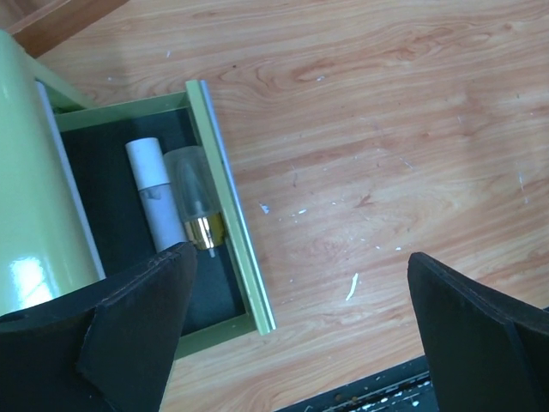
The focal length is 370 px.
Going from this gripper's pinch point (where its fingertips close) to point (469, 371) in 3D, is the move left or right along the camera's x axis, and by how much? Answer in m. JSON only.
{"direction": "right", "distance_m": 0.038}

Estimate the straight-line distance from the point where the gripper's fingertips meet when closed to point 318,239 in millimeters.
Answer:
276

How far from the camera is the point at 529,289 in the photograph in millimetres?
457

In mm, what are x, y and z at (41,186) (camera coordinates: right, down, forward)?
(-132, -11, 219)

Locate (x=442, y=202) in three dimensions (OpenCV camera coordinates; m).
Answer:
(0.206, -0.005, 0.439)

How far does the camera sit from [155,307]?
113 millimetres

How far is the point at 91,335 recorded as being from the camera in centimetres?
8.0

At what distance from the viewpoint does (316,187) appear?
1.376 feet

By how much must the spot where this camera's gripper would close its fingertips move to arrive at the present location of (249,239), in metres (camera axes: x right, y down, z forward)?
(-0.034, 0.012, 0.201)

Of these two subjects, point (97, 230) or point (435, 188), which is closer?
point (97, 230)

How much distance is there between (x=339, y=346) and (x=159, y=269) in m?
0.359

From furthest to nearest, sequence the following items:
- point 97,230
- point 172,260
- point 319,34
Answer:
point 319,34, point 97,230, point 172,260

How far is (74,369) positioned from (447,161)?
451 mm

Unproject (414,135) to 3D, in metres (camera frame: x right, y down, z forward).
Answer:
(0.169, -0.085, 0.434)

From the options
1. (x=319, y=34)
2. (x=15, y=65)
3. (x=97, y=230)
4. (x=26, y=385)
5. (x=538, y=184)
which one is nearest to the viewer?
(x=26, y=385)

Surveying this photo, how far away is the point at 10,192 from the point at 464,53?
1.569 feet

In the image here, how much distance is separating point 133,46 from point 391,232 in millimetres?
347

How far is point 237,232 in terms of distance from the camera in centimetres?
34.2

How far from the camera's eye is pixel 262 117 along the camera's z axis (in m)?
0.411

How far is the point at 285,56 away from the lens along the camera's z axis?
41.3 cm

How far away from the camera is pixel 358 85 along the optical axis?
42.4 cm

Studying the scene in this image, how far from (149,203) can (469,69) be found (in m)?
0.405

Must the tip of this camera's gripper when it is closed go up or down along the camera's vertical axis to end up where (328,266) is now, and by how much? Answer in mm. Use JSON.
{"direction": "down", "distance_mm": 49}

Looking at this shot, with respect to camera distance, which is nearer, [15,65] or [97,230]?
[15,65]

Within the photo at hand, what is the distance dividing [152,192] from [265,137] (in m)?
0.134

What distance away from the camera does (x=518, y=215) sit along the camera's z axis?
0.453m
